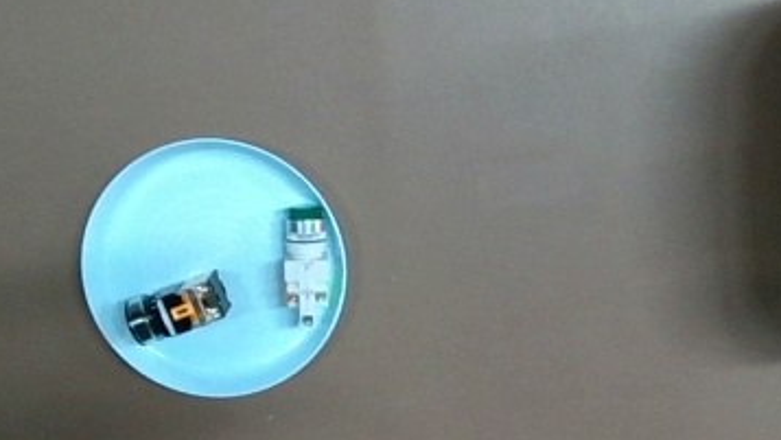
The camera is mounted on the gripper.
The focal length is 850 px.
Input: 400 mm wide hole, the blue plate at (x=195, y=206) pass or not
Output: yes
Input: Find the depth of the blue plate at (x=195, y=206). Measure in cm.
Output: 59.3
